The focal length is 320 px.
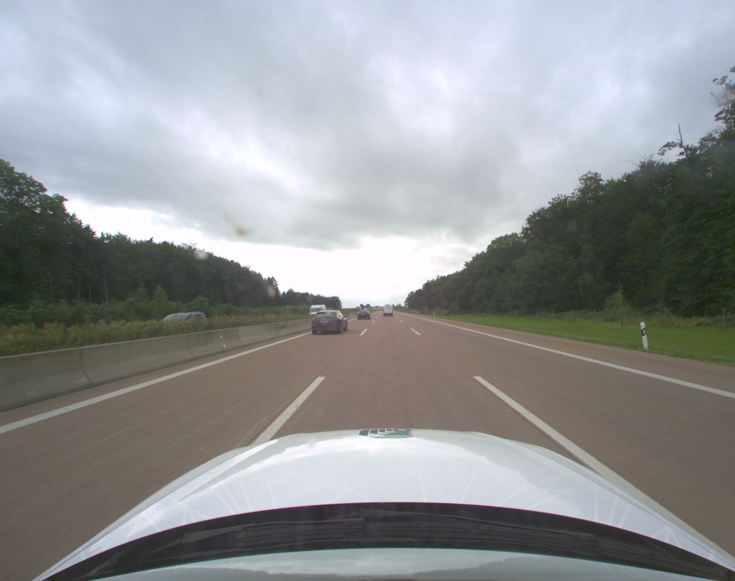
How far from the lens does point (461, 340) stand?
14947 millimetres

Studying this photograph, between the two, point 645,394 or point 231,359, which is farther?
point 231,359

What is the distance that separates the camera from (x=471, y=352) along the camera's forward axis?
10.9 meters

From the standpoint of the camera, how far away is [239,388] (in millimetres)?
6360

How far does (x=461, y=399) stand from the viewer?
5283mm

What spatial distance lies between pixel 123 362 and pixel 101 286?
92556 mm

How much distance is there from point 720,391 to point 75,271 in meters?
94.3

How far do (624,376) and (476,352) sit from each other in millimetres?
4552

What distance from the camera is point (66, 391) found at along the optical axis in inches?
247

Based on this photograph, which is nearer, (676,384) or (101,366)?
(676,384)

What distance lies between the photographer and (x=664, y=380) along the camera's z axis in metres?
6.21

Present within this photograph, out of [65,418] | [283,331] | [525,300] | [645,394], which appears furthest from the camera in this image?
[525,300]

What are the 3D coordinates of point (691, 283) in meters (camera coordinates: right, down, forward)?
(40.60, -0.80, 38.39)

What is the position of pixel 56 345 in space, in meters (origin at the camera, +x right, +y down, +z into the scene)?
(-6.43, 1.14, 6.92)

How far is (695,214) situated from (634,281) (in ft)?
61.1

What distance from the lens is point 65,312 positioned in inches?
1762

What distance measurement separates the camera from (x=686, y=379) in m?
6.22

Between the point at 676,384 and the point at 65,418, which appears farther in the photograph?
the point at 676,384

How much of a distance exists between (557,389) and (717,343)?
1734 cm

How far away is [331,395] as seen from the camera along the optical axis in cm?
572

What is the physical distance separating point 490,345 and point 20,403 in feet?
42.5

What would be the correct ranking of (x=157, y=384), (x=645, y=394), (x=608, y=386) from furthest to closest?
(x=157, y=384), (x=608, y=386), (x=645, y=394)

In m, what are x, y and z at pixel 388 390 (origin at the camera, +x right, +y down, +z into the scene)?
(0.40, 1.87, 5.97)
